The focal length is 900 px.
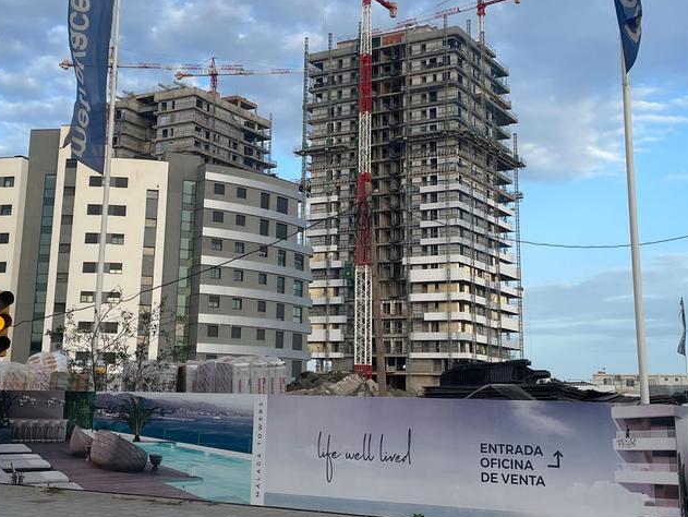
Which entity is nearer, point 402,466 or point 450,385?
point 402,466

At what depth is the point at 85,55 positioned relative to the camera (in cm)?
2525

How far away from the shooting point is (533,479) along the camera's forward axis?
17.5 m

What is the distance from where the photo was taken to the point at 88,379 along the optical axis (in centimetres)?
3270

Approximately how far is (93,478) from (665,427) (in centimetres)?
1395

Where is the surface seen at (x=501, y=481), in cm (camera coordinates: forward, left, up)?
(1783, -295, -420)

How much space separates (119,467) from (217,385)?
896cm

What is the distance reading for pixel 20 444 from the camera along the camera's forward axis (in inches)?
948

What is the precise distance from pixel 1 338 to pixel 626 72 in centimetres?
1302

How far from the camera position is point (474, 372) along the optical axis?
28.2 meters

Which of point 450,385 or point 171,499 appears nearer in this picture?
point 171,499

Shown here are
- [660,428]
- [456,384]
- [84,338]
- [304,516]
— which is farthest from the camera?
[84,338]

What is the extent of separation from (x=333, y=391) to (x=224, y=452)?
7389 mm

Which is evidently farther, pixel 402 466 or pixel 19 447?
pixel 19 447

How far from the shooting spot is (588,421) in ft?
55.9

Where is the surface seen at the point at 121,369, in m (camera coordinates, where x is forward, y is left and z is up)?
(51.99, 12.78, -6.31)

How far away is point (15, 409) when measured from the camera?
23.9 metres

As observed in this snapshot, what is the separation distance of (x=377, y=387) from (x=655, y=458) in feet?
48.2

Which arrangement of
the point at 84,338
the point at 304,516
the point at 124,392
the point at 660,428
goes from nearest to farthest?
the point at 660,428 < the point at 304,516 < the point at 124,392 < the point at 84,338

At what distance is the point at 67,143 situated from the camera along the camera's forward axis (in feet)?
87.1

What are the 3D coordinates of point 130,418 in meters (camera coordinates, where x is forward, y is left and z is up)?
(22.73, 5.34, -3.96)

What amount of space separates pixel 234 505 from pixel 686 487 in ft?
31.7

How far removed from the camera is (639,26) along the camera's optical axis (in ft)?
59.1
